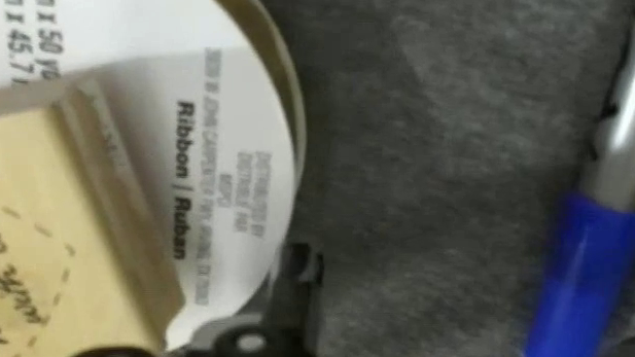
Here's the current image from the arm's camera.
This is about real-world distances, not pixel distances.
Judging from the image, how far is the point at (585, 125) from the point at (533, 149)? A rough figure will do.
About 12 mm, straight-line.

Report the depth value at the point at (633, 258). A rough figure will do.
Around 164 mm.

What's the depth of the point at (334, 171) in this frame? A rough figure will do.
Estimated at 169 mm.

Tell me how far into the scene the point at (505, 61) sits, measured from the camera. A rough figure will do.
About 153 mm.

